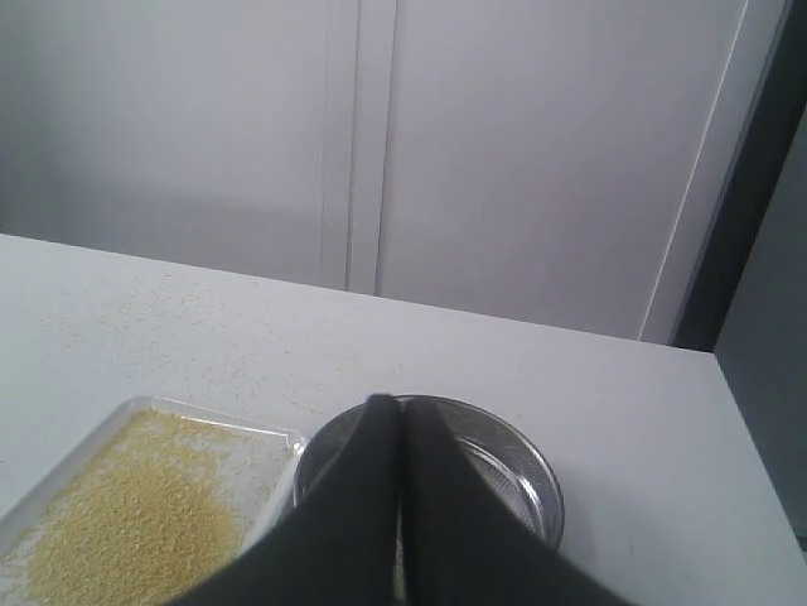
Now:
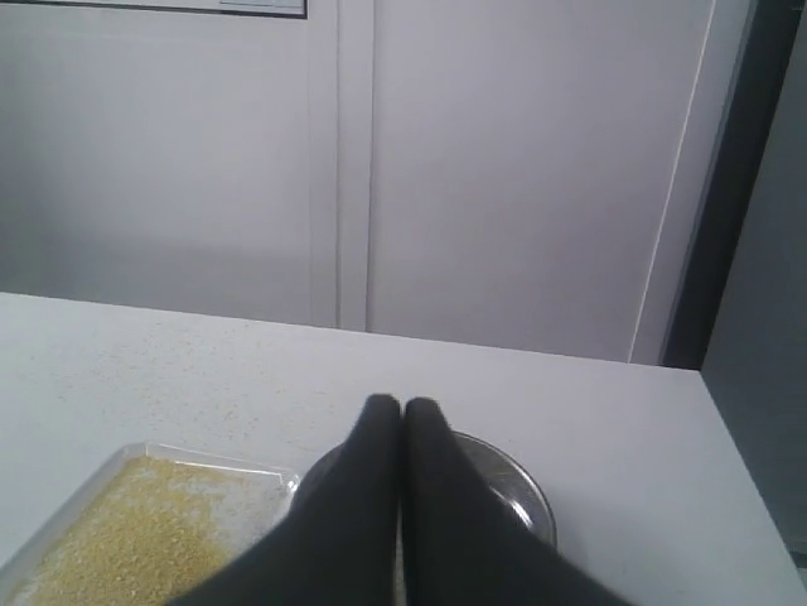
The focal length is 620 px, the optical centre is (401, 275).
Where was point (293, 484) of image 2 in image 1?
[299, 446]
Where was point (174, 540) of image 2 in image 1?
[179, 496]
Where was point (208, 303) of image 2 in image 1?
[216, 257]
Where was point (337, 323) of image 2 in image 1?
[346, 285]
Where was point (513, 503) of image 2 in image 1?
[521, 478]
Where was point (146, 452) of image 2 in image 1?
[153, 406]
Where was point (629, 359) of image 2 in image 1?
[640, 335]
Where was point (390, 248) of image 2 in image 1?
[403, 211]
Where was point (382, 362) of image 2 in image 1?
[392, 328]
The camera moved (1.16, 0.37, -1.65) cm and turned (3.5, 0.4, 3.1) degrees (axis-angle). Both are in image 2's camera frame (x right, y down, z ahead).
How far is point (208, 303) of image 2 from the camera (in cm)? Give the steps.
Same point in image 1: (216, 257)
Lens distortion: small
Without the rotation = (216, 257) rotated by (-3.5, -0.4, -3.1) degrees = (211, 305)
Shift in x = 211 - 208 = 3 px, too small to triangulate
Depth ≈ 130.0 cm
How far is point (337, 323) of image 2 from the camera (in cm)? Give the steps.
Same point in image 1: (346, 285)
Lens distortion: small
Without the rotation = (346, 285) rotated by (-3.5, -0.4, -3.1) degrees = (343, 326)
Shift in x = 343 - 337 = 6 px, too small to triangulate
Depth ≈ 126.1 cm
